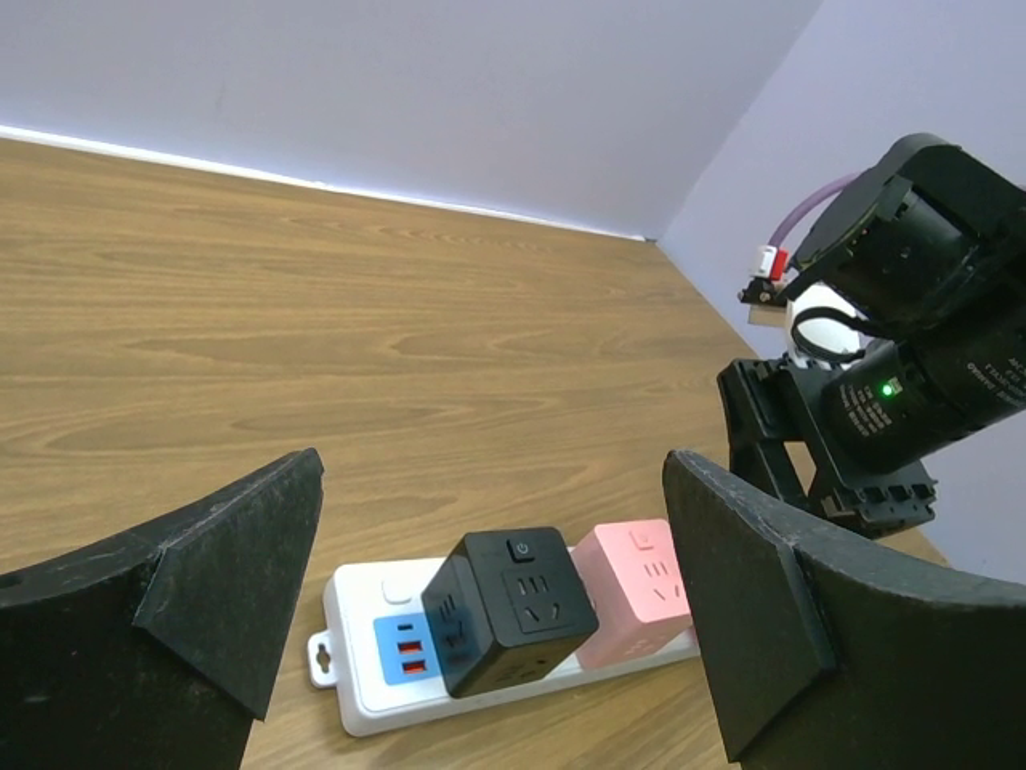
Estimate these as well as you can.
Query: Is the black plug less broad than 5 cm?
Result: no
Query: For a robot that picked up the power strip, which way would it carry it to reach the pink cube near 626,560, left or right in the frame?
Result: right
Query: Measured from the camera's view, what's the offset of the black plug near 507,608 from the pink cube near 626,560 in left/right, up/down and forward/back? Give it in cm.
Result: left 6.4 cm, down 0.7 cm and back 5.5 cm
